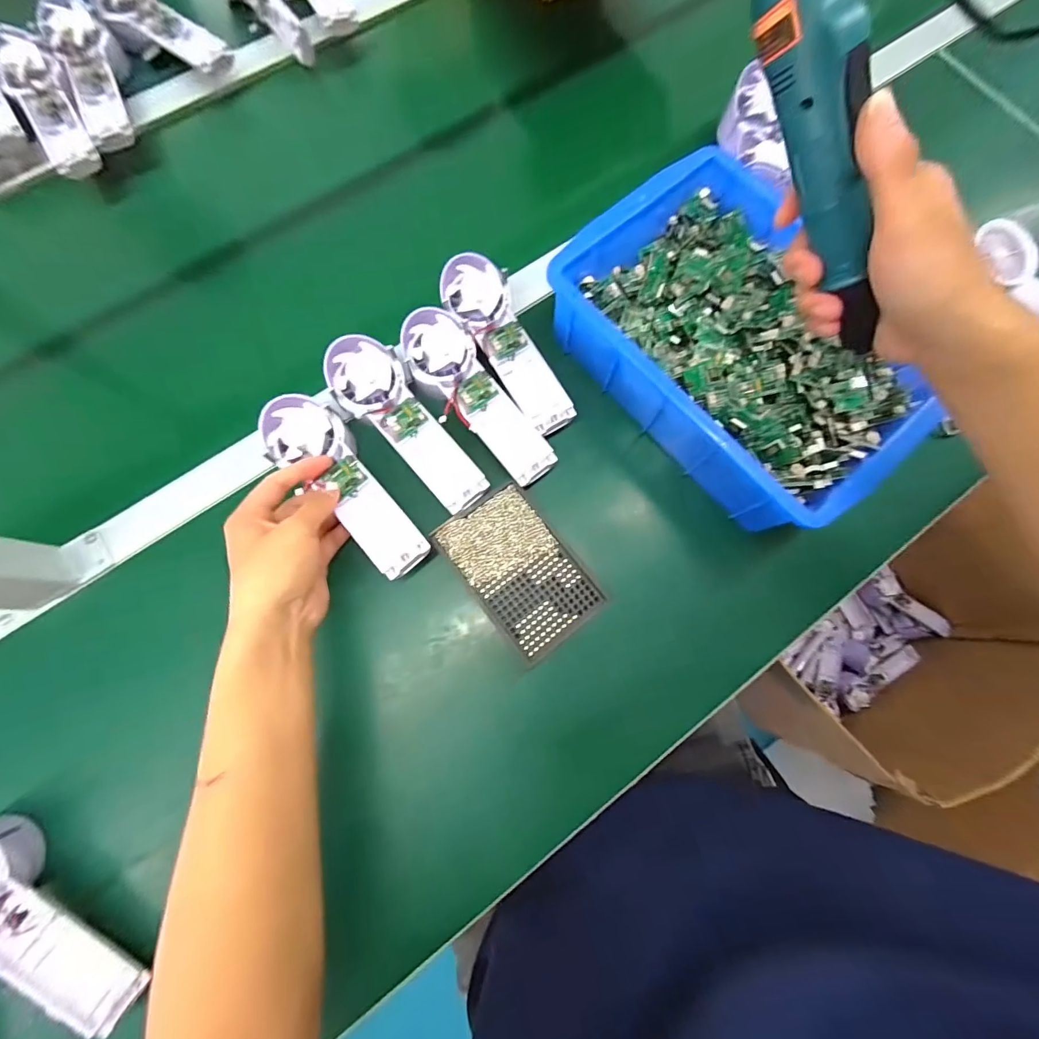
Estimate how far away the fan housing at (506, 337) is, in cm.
40.6
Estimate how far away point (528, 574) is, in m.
0.363
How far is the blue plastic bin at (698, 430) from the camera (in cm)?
38.6
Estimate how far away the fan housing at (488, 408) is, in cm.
38.3
